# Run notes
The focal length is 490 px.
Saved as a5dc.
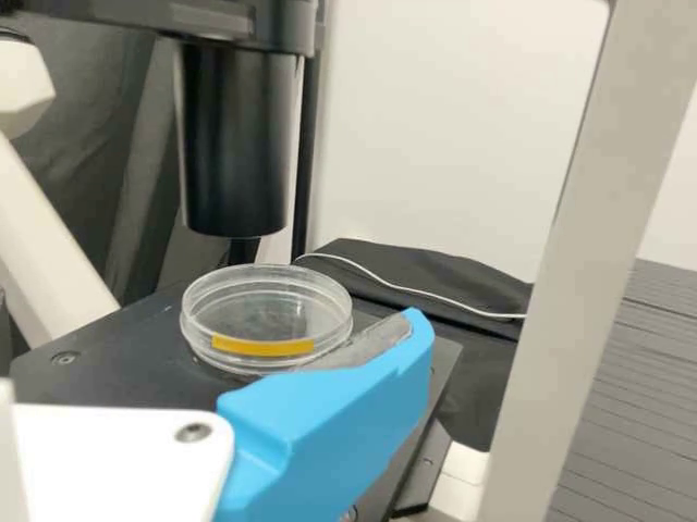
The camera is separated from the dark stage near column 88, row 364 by 22.7 cm.
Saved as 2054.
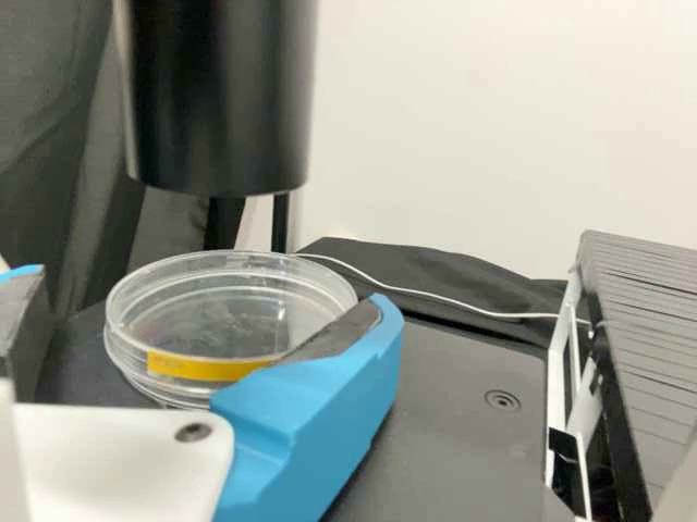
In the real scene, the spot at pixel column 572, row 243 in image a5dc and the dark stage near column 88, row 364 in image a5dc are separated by 20.9 cm, point to point.
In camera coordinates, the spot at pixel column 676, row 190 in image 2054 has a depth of 66.8 cm.
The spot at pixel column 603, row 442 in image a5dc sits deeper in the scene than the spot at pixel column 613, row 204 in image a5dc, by 16.3 cm.
